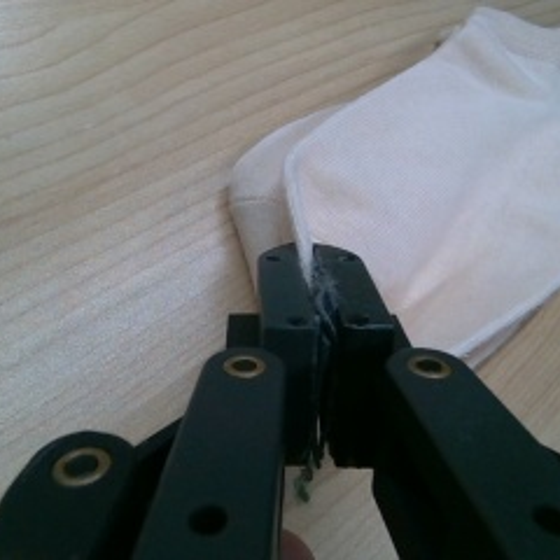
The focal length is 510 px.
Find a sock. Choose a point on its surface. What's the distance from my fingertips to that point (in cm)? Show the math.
Where the fingertips would meet: pixel (297, 313), depth ≈ 11.4 cm
Sock: pixel (474, 173), depth ≈ 15.1 cm
Ahead = object depth − fingertip depth = 15.1 − 11.4 = 3.7 cm
Right of the fingertips ≈ 5.6 cm
Down from the fingertips ≈ -3.9 cm
Total distance = √(ahead² + right² + down²) = √(3.7² + 5.6² + (-3.9)²) = 7.8 cm
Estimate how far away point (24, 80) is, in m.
0.131
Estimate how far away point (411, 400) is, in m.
0.065
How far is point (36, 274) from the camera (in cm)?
11.0
